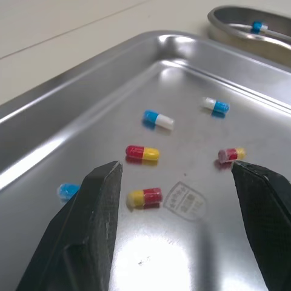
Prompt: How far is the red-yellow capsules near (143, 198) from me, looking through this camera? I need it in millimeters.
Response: About 122 millimeters

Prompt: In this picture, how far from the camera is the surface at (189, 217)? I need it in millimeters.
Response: About 122 millimeters

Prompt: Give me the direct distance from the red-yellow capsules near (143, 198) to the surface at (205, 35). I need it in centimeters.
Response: About 24.1 centimeters

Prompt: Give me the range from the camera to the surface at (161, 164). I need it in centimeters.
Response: About 14.5 centimeters

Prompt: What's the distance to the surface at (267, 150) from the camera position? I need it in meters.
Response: About 0.161 meters

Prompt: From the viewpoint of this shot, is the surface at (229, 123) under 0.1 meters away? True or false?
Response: False

